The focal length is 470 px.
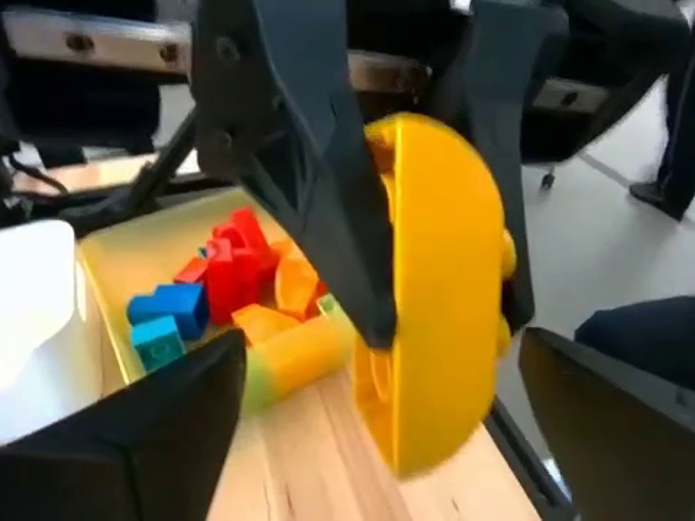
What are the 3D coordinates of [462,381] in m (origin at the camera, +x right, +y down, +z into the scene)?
(0.020, 0.021, 0.082)

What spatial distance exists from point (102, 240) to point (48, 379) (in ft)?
0.44

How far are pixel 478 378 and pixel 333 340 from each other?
0.24 meters

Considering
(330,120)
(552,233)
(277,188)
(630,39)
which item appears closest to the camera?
(330,120)

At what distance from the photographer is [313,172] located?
91 millimetres

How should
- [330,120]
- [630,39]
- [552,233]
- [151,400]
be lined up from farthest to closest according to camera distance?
1. [552,233]
2. [630,39]
3. [330,120]
4. [151,400]

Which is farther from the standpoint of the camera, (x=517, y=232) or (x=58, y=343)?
(x=58, y=343)

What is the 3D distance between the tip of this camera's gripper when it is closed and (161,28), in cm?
9.2

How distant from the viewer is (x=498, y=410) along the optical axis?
31.7cm

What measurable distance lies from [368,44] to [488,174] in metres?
0.07

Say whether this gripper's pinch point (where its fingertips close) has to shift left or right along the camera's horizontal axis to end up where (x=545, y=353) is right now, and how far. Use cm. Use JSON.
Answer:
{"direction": "right", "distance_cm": 3.1}

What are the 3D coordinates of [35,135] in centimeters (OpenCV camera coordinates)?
(-7.9, -3.2, 11.8)

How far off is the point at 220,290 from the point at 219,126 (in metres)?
0.26

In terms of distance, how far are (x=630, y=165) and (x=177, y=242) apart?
8.721 ft

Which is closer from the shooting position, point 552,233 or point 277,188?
point 277,188

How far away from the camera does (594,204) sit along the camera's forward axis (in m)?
2.17

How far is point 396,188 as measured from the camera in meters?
0.08

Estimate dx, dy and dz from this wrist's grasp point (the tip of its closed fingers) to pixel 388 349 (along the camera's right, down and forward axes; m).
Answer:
(-0.002, -0.004, -0.026)

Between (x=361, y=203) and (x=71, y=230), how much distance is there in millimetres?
342

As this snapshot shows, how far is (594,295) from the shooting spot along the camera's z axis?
1686 mm

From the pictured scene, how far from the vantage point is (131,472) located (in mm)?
60

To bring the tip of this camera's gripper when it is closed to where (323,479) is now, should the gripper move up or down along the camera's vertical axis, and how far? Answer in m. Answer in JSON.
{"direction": "down", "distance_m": 0.112}

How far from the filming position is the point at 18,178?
20.85 inches

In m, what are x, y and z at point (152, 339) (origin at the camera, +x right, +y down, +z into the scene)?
(-0.137, 0.055, 0.327)

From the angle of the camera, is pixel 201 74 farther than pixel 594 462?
Yes

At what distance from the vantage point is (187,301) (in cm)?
35.2

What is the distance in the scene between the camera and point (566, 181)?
234.9 centimetres
